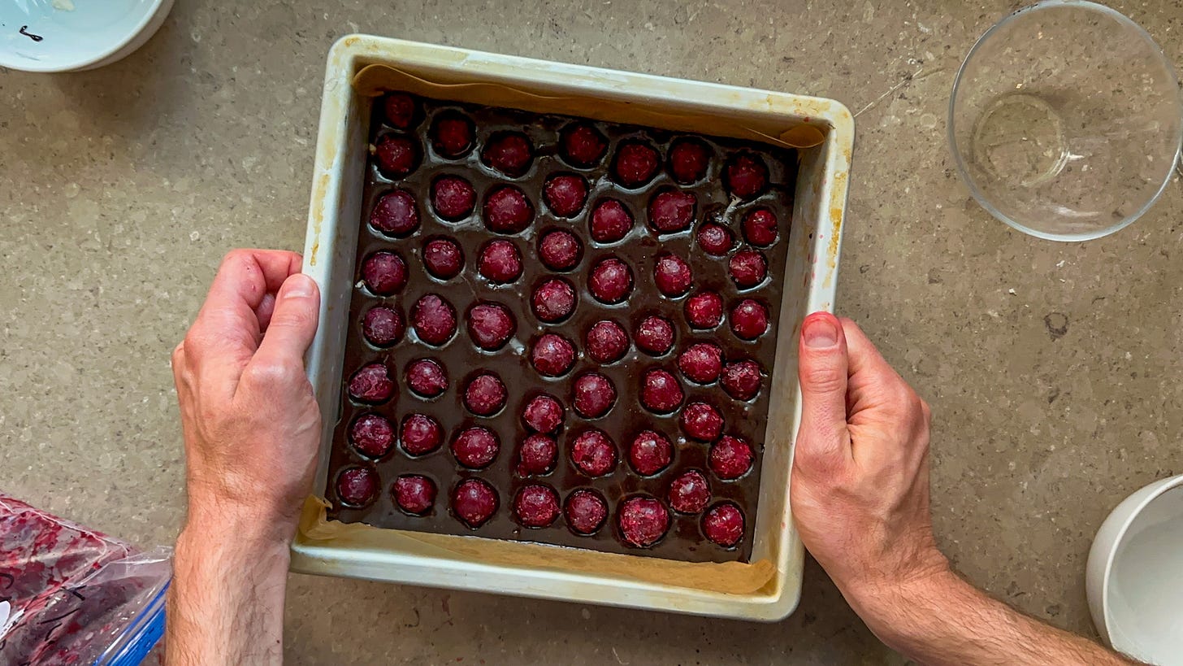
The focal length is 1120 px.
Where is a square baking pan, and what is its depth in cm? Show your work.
Location: (594, 102)
Edges: (528, 59), (617, 604)
Size in the image = sqrt((617 - 528)**2 + (604 - 59)**2) = 552 px
Physical size ~ 23.8 cm
Depth = focal length * physical size / size in the image = 1120 * 23.8 / 552 = 48.3 cm
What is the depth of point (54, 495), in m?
0.579
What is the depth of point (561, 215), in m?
0.525
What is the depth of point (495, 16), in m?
0.583
